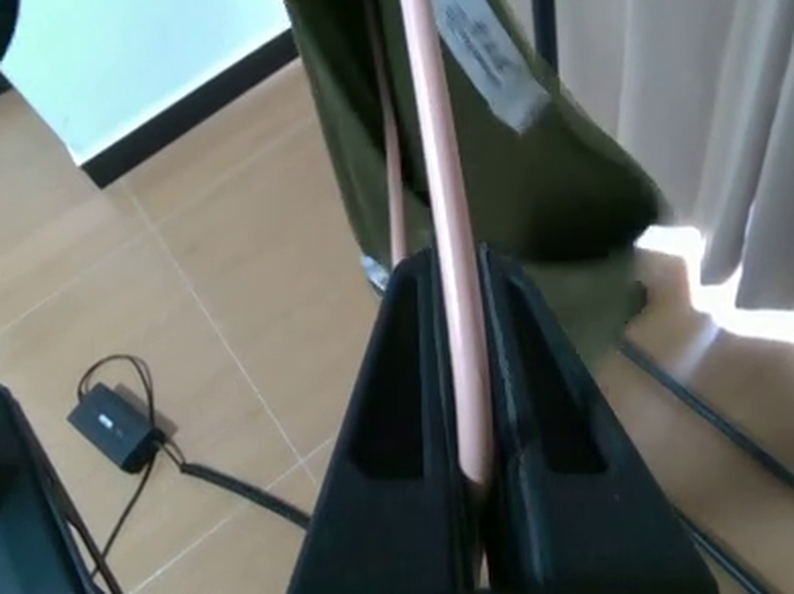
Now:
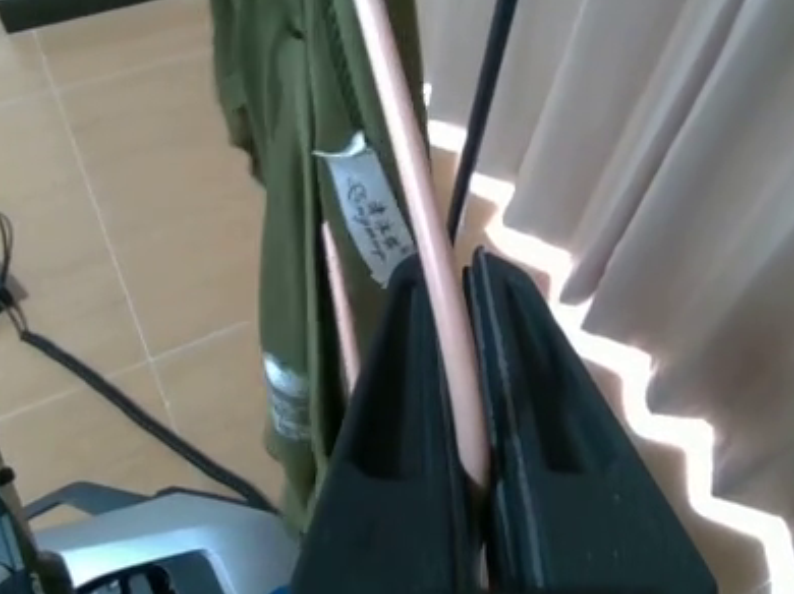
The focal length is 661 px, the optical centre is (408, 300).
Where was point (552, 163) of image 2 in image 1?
[648, 143]
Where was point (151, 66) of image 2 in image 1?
[228, 175]
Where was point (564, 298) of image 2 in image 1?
[706, 278]
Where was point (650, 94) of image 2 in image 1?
[737, 37]
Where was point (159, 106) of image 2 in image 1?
[245, 211]
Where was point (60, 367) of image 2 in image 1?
[224, 489]
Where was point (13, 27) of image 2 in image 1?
[103, 182]
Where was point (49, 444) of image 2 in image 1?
[233, 568]
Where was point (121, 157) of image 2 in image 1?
[224, 270]
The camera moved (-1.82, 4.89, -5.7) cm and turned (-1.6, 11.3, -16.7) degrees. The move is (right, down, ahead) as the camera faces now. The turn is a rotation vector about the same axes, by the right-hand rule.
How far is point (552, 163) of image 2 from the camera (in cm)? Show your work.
Match in image 1: (648, 143)
Lens distortion: small
Without the rotation = (648, 143) rotated by (1.6, -11.3, 16.7) degrees = (546, 187)
Disparity in y = 187 - 163 = 24 px
Pixels from centre = 187 - 300 = -113 px
Depth = (focal length × move down - pixels from centre × move ahead) / disparity = (661 × 4.89 - (-113) × (-5.7)) / 24 = (3232.29 - 644.1) / 24 = 2588.19 / 24 = 107.8 cm
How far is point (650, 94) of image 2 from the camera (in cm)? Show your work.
Match in image 1: (737, 37)
Lens distortion: small
Without the rotation = (737, 37) rotated by (1.6, -11.3, 16.7) degrees = (649, 119)
Disparity in y = 119 - 94 = 25 px
Pixels from centre = 119 - 300 = -181 px
Depth = (focal length × move down - pixels from centre × move ahead) / disparity = (661 × 4.89 - (-181) × (-5.7)) / 25 = (3232.29 - 1031.7) / 25 = 2200.59 / 25 = 88.0 cm
